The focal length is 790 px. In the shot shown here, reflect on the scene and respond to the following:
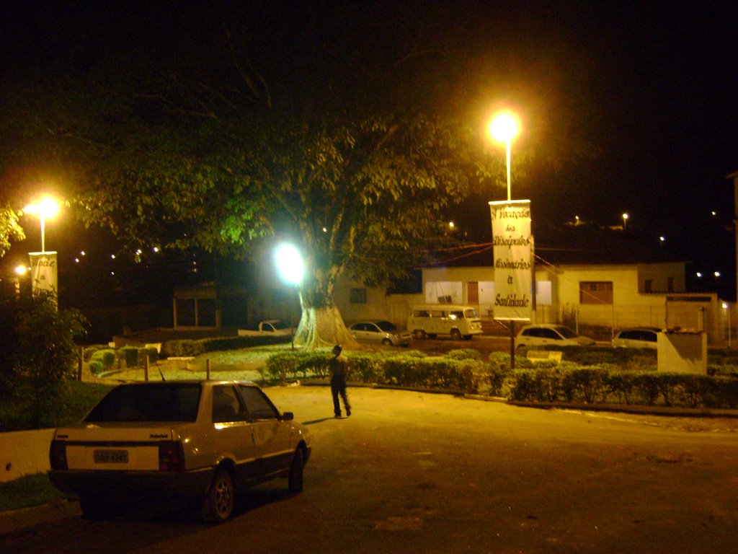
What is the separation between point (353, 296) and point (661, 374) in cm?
3565

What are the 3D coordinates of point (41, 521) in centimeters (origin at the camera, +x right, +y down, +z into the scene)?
(-352, 262, 853)

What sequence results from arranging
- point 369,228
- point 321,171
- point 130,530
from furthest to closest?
point 369,228
point 321,171
point 130,530

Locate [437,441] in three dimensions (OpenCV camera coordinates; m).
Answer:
(1.20, 2.86, 13.80)

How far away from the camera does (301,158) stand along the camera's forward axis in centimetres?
2400

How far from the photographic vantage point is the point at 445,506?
916 cm

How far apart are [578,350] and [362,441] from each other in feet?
42.6

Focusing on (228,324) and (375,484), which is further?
(228,324)

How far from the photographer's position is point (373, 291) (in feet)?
167

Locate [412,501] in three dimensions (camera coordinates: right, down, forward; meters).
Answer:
(0.52, 2.66, 9.39)

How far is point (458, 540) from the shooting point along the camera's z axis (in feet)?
25.1

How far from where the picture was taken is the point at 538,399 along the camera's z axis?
18.6m

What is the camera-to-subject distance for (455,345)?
3766 cm

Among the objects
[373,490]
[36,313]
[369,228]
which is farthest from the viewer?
[369,228]

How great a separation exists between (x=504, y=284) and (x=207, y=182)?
10.7m

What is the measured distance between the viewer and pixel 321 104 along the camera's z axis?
77.3 ft

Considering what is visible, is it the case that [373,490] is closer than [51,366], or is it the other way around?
[373,490]

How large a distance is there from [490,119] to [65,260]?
37.6 metres

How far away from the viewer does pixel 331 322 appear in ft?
102

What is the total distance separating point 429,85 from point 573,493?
57.3 ft

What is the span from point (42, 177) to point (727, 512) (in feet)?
65.9

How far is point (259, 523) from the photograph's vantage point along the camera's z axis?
8.43 metres
